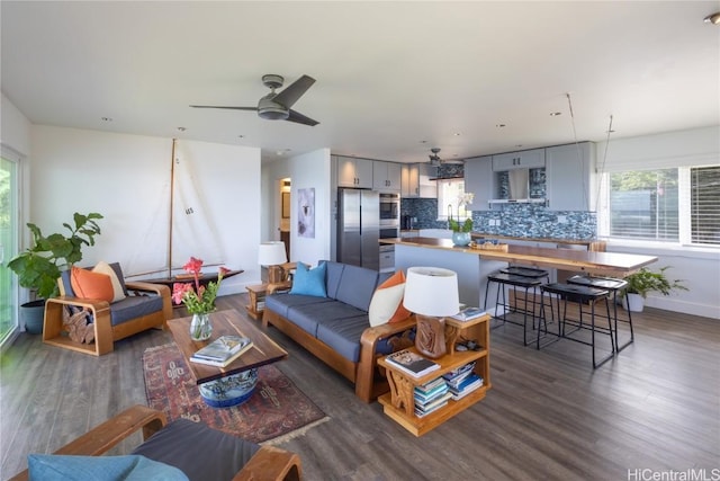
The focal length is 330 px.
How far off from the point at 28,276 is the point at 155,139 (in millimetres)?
2492

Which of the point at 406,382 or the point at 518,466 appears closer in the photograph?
the point at 518,466

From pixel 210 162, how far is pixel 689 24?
18.5ft

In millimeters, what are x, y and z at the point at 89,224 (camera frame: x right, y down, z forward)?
(-3713, -216, 4570)

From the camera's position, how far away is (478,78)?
2.85 metres

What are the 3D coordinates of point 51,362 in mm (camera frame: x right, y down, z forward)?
(-2899, 1141, 3127)

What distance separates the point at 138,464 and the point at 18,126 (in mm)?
4640

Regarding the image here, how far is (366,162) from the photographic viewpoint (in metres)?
6.98

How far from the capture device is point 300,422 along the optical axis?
2.26 m

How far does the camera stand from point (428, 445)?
2.04 m

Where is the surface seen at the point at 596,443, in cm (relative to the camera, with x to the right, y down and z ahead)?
(145, 124, 204)

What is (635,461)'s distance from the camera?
1898 millimetres

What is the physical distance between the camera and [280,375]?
9.50 feet

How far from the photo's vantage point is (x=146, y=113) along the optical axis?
3812mm

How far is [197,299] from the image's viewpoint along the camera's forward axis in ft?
8.59

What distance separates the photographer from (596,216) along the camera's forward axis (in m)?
5.46

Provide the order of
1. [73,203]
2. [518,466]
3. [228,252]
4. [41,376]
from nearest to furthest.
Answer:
[518,466], [41,376], [73,203], [228,252]

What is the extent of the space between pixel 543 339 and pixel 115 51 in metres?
4.70

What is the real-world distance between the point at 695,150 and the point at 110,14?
6.59 meters

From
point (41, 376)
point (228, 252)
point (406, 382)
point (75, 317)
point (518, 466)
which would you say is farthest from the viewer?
point (228, 252)

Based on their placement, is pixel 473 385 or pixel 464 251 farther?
pixel 464 251

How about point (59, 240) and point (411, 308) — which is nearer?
point (411, 308)

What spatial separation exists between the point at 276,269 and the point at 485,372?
2845 mm
